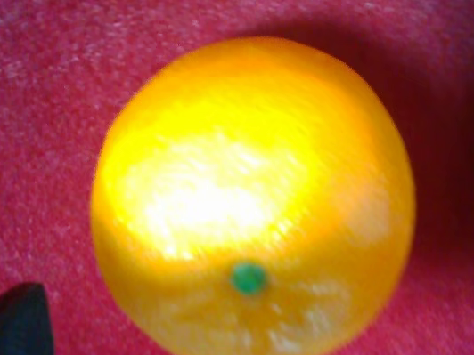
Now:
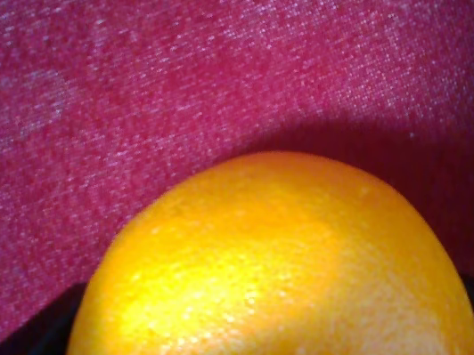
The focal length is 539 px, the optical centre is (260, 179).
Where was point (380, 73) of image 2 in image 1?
out of view
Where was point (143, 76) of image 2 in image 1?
out of view
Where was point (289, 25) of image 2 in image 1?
out of view
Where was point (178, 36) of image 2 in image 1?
out of view
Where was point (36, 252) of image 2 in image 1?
[49, 115]
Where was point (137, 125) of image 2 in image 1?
out of view
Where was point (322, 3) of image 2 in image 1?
out of view
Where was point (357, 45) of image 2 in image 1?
out of view
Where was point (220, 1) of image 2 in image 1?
out of view
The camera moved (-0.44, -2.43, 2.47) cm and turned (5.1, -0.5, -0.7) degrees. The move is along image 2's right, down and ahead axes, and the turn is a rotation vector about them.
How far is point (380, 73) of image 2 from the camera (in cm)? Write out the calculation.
Same point in image 1: out of view, so can't triangulate
Depth ≈ 12.7 cm
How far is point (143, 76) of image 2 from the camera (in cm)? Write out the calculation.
Same point in image 1: out of view, so can't triangulate
Depth ≈ 12.7 cm
